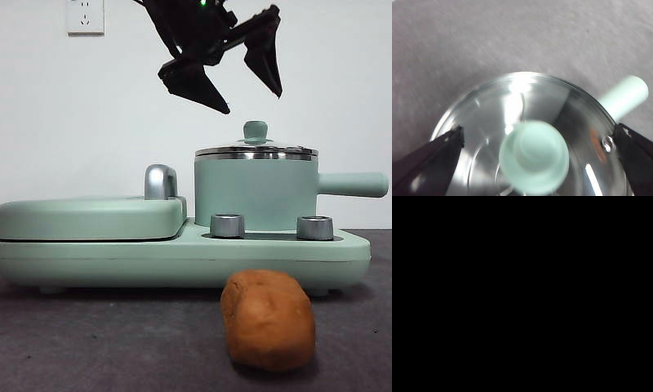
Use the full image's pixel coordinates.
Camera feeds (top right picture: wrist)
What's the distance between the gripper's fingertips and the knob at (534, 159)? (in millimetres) 32 mm.
